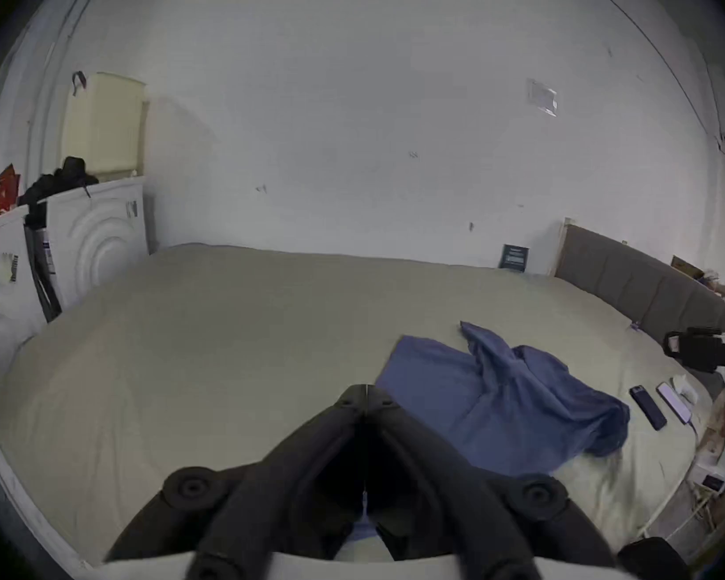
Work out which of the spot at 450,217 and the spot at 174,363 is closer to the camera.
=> spot at 174,363
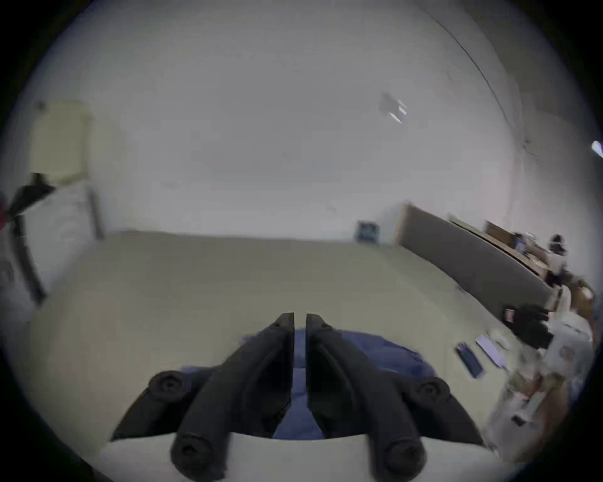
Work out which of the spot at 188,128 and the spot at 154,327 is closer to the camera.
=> spot at 154,327
